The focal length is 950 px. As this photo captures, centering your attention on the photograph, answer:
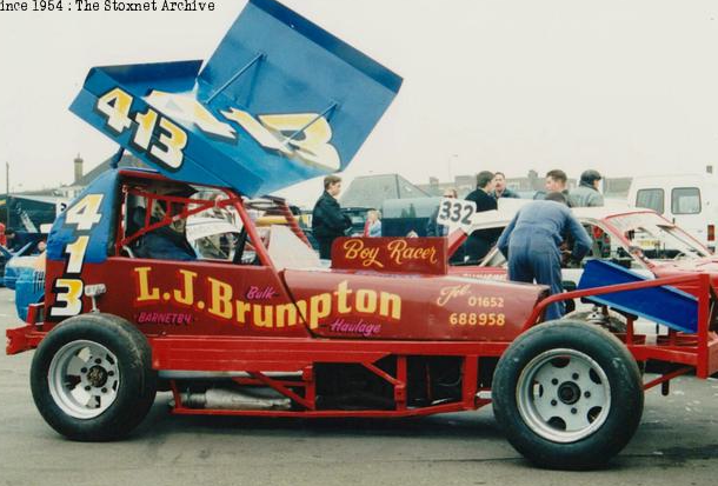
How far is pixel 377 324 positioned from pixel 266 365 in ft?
2.37

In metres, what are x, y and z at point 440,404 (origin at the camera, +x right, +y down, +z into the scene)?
(0.49, 0.98, 5.74)

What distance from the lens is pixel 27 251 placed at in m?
16.2

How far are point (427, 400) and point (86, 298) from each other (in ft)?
7.49

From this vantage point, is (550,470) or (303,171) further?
(303,171)

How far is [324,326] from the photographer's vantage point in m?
5.77

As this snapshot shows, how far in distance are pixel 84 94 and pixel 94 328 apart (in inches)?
56.9

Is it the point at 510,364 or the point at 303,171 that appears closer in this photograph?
the point at 510,364

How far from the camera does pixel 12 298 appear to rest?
60.3 ft

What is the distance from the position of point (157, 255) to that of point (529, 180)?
216ft

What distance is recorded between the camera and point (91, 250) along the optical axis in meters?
6.11

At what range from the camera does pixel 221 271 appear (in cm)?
593

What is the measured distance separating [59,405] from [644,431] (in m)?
3.69

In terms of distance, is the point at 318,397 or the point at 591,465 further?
the point at 318,397

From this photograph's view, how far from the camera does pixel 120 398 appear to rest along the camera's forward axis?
5.70 metres

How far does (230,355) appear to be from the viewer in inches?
230

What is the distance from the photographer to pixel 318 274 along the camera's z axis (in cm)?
588

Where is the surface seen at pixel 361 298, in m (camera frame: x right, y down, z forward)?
(0.02, 0.33, 5.74)

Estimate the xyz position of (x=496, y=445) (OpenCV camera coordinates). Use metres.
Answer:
(0.83, 1.22, 5.71)

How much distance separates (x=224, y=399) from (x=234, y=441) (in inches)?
10.9

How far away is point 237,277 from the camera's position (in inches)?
233
